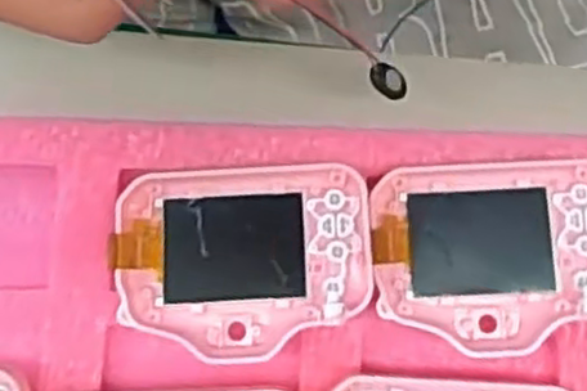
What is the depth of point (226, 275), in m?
0.294
